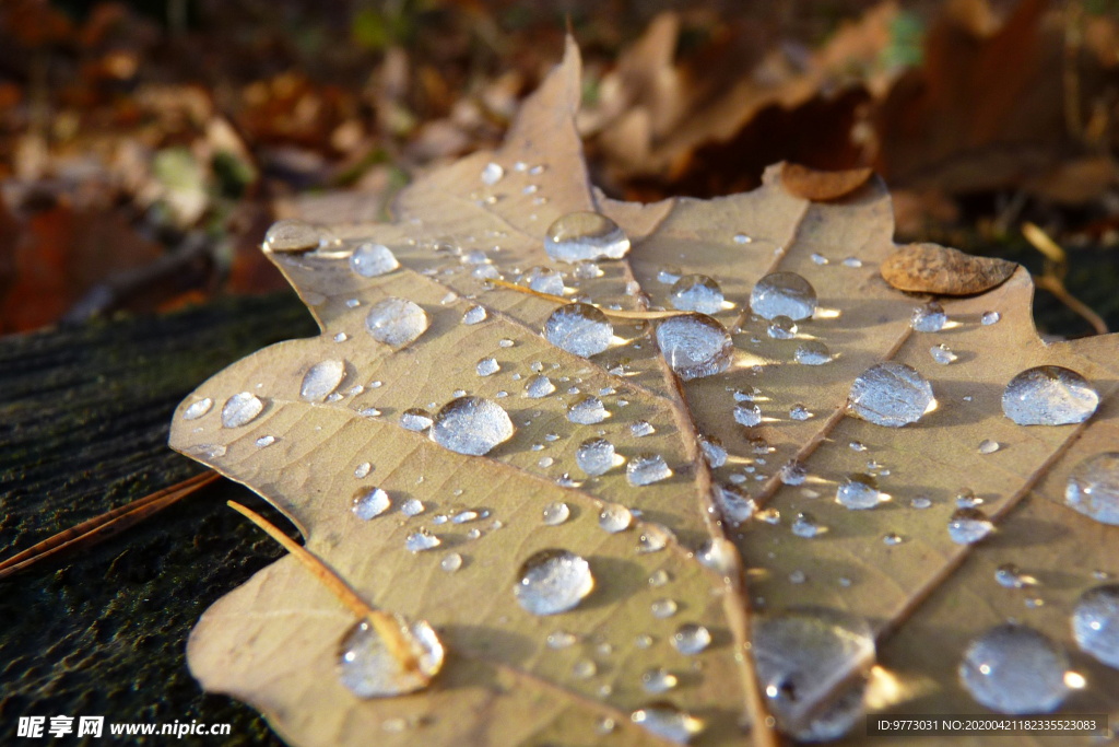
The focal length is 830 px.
**Question:** Out of the small brown leaf fragment near 943,270 and the water droplet near 1015,670, which one is the farther away? Tell me briefly.
**Answer:** The small brown leaf fragment is further.

**Question:** How far is it from the thin twig near 340,591 over to the water droplet near 1015,670? Tell me briefly.
**Answer:** Close to 4.5 cm.

**Question:** What does the small brown leaf fragment near 943,270 measure lengthwise? Tell me briefly.
**Answer:** I'd say 1.3 cm.

**Question:** camera to the thin twig near 340,591 distance pls
Tell me briefly.
**Answer:** Maybe 6.0 cm.

